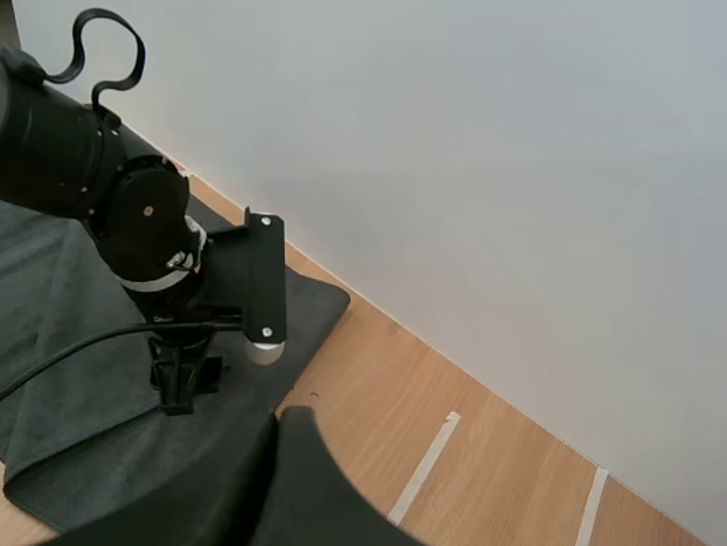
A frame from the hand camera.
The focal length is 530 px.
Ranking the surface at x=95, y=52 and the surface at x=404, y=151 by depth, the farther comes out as the surface at x=95, y=52.
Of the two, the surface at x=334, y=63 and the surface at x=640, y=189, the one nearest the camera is the surface at x=640, y=189.
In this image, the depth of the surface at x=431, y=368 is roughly 59.8 cm.
